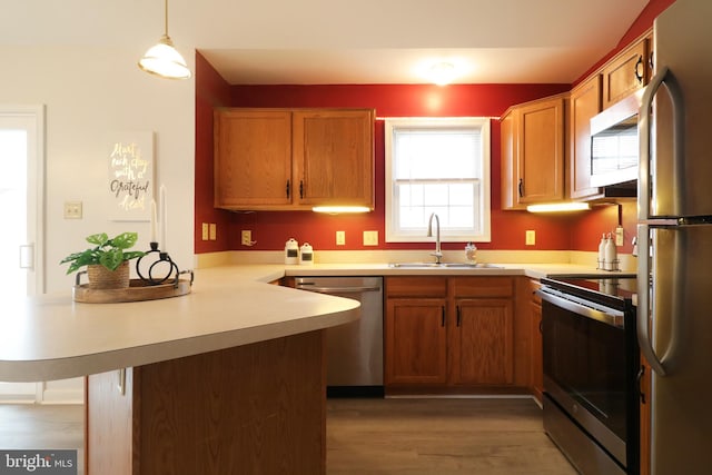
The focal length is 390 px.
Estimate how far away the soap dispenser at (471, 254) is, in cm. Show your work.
Opposite edges: (471, 242), (471, 264)
True size ≈ 18.3 cm
Apparent size = 264 - 242 = 22 px
Distance = focal length · true size / apparent size = 390 · 18.3 / 22 = 324.4 cm
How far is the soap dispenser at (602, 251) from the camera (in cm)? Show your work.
Opposite edges: (602, 233), (600, 269)
True size ≈ 25.0 cm
Apparent size = √((602 - 600)² + (269 - 233)²) = 36 px
Distance = focal length · true size / apparent size = 390 · 25.0 / 36 = 270.8 cm
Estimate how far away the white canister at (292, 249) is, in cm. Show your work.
Opposite edges: (292, 237), (291, 264)
True size ≈ 21.5 cm
Apparent size = √((292 - 291)² + (264 - 237)²) = 27 px
Distance = focal length · true size / apparent size = 390 · 21.5 / 27 = 310.6 cm
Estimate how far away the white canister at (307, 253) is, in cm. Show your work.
Opposite edges: (306, 242), (306, 264)
True size ≈ 18.1 cm
Apparent size = 264 - 242 = 22 px
Distance = focal length · true size / apparent size = 390 · 18.1 / 22 = 320.9 cm
